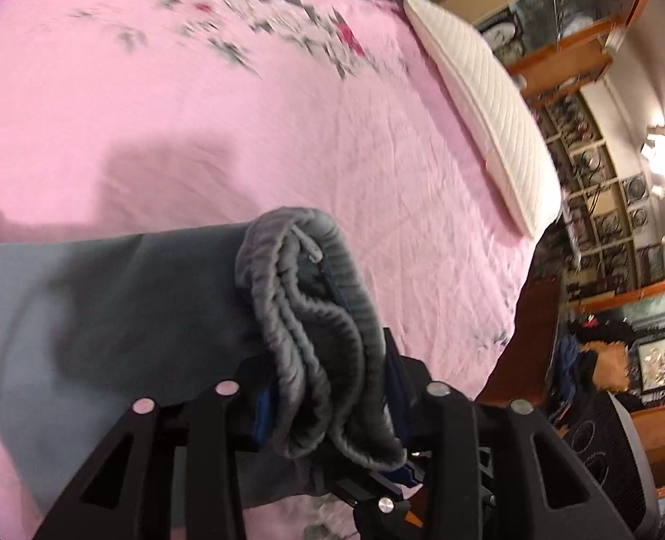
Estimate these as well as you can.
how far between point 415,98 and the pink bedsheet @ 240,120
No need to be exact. 17 in
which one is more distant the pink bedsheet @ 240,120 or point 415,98 point 415,98
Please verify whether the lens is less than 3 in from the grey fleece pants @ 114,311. no
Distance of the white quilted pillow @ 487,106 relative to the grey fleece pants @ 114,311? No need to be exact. 27 in
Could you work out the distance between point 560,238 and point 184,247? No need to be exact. 133 in
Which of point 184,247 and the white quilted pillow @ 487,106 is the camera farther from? the white quilted pillow @ 487,106
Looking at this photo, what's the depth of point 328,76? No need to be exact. 11 in
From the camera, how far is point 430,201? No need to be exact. 14 in
